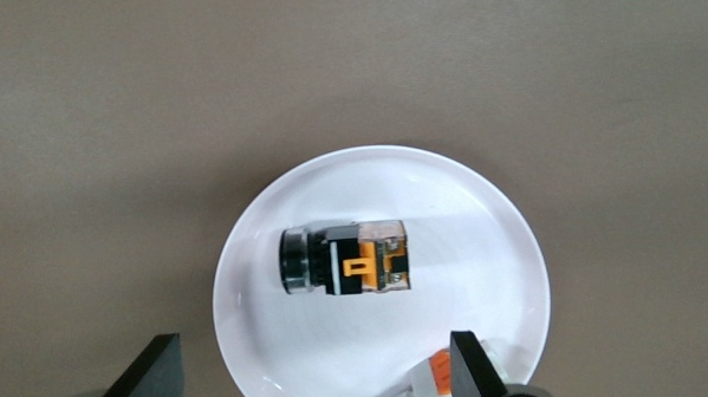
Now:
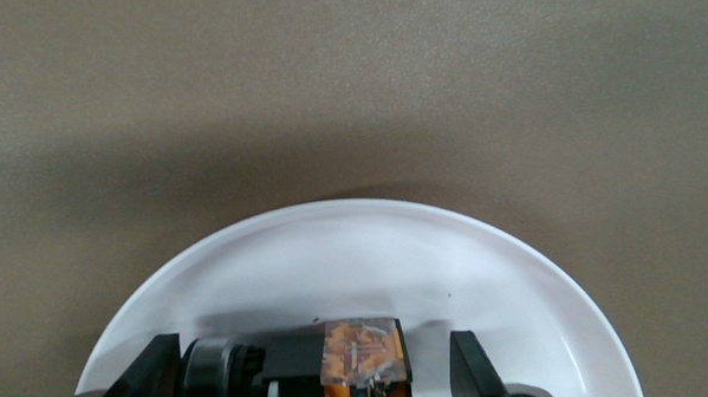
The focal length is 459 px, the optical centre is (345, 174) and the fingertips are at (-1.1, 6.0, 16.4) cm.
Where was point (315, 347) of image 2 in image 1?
[354, 229]
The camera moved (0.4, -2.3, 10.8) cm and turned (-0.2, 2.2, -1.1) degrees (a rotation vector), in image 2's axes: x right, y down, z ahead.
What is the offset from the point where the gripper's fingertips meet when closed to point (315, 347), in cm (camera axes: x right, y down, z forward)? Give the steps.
Match in image 1: (354, 229)
Lens distortion: small
Without the rotation = (354, 229) rotated by (0.2, -2.2, 1.1) degrees = (335, 227)
Shift in y = 227 - 347 = -120 px
Pixels from centre = 227 - 174 = 53 px
Depth = (focal length * move down - pixels from centre * move ahead) / shift = (459 * (-2.3) - 53 * 10.8) / (-120) = (-1055.7 - 572.4) / (-120) = -1628.1 / (-120) = 13.6 cm
Right of the camera = (x - centre x) * depth / focal length = (315 - 345) * 13.6 / 459 = -0.9 cm
Down from the camera = (y - centre y) * depth / focal length = (347 - 174) * 13.6 / 459 = 5.1 cm
From the fingertips = (right, down, depth) - fingertips = (-0.9, 5.1, 13.6) - (-1.1, 6.0, 16.4) = (0.2, -0.9, -2.8) cm
Would the fingertips close on that exact spot? maybe
